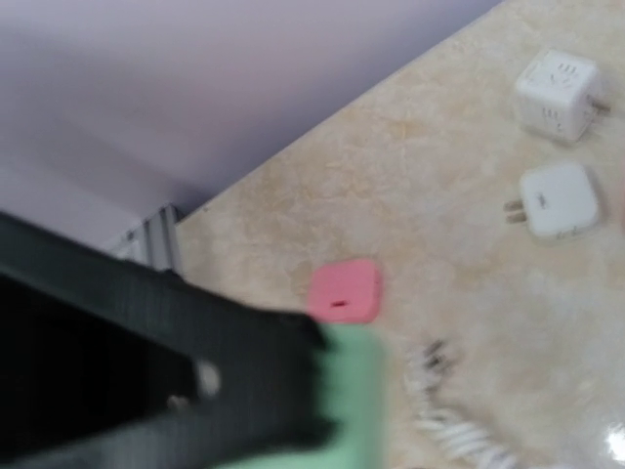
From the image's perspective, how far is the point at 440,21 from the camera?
0.60 metres

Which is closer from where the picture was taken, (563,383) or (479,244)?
(563,383)

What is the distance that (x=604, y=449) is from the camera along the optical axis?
11.16 inches

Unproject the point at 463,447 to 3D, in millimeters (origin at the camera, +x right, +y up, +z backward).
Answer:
(104, -142, -308)

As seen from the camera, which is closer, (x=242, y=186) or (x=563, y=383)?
(x=563, y=383)

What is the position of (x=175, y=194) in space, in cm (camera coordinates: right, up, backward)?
(-18.0, 5.4, -66.5)

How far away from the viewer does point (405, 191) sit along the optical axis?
481 millimetres

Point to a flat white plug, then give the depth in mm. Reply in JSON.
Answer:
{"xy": [559, 200], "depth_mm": 376}

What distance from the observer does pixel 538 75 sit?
0.40 metres

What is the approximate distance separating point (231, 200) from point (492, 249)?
0.33m

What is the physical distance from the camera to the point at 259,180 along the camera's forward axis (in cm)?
60.1

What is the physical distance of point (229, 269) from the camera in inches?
21.43

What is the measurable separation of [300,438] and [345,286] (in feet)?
1.22

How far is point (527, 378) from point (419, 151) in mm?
253

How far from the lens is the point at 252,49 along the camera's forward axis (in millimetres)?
558

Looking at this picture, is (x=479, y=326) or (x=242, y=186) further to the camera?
(x=242, y=186)

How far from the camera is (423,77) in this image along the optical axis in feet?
1.82

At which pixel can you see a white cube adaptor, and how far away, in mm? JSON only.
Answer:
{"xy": [559, 93], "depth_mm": 381}

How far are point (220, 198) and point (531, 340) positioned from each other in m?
0.41
